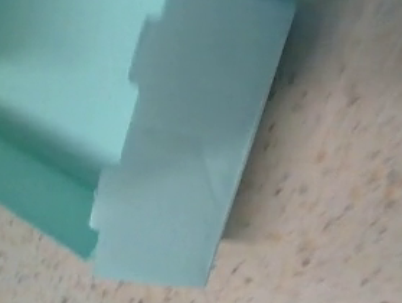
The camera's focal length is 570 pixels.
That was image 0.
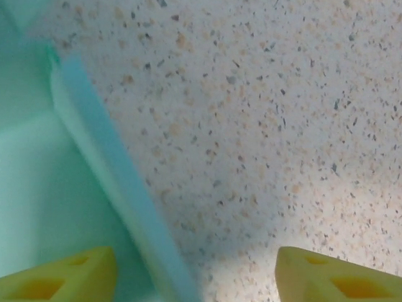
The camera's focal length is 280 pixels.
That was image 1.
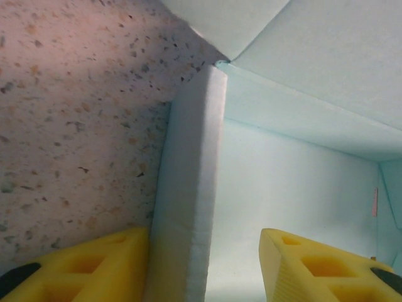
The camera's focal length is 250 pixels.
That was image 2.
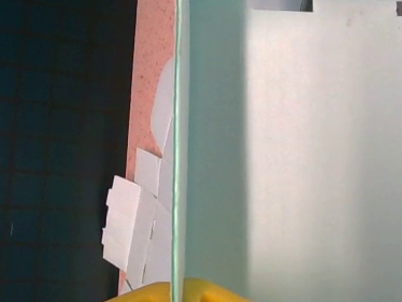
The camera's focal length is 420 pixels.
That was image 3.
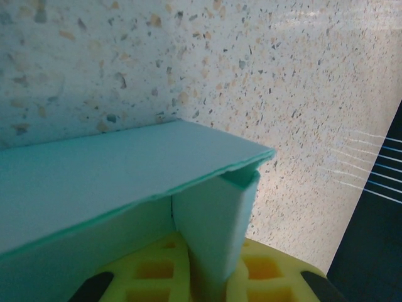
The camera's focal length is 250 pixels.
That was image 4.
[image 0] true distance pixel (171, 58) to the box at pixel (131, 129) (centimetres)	2.3
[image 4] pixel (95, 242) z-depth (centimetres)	7.3
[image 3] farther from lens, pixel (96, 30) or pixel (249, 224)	pixel (96, 30)
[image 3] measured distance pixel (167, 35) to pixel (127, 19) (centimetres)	12.2
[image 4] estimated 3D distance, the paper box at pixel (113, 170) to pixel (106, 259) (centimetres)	4.3
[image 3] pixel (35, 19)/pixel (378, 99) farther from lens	pixel (35, 19)
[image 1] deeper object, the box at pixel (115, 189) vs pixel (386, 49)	pixel (386, 49)
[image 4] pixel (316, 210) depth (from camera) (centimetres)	25.5
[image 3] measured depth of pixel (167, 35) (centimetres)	39.7
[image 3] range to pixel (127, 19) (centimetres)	49.5
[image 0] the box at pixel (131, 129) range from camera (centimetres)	16.6
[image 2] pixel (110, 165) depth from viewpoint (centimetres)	9.2
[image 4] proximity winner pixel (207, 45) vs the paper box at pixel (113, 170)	paper box at pixel (113, 170)
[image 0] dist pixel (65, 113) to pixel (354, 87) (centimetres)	13.5
